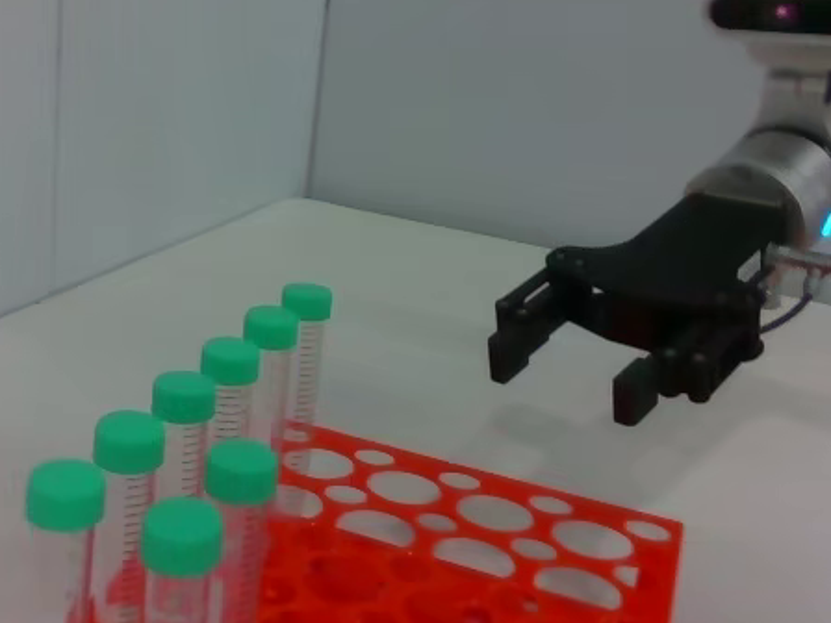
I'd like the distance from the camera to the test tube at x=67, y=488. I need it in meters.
0.301 m
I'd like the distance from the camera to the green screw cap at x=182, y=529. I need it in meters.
0.288 m
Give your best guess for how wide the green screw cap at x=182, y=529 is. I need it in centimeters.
2.0 cm
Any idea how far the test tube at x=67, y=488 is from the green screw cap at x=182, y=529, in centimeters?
3.5 cm
